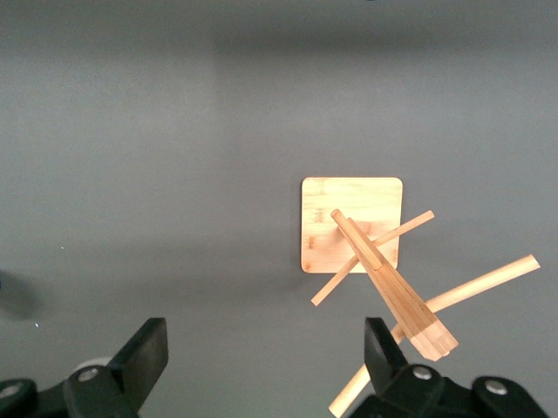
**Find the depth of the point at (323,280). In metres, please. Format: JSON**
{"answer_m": 0.582}

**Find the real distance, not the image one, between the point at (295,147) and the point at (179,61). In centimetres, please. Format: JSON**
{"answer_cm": 22.3}

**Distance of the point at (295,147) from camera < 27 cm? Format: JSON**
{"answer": false}

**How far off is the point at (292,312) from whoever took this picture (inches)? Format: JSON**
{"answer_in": 23.4}

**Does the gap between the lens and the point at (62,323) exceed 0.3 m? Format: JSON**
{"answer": true}

